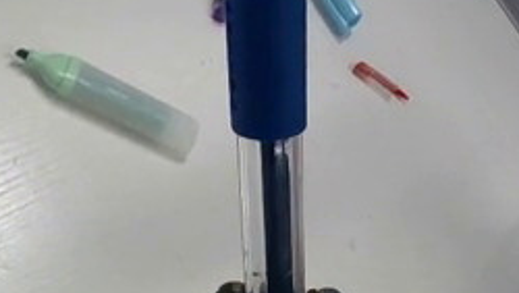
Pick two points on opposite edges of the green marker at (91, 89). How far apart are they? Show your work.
True size ≈ 10.5 cm
Endpoints: (17, 51), (194, 143)
Apparent size = √((194 − 17)² + (143 − 51)²) = 199 px
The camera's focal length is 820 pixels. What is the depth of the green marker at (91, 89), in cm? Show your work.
Distance from the camera = focal length × true size ÷ apparent size = 820 × 10.5 ÷ 199 = 43.3 cm
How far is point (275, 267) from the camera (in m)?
0.12
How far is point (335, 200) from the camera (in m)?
0.52
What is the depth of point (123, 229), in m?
0.41
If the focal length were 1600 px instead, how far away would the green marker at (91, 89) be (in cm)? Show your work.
Distance from the camera = focal length × true size ÷ apparent size = 1600 × 10.5 ÷ 199 = 84.4 cm
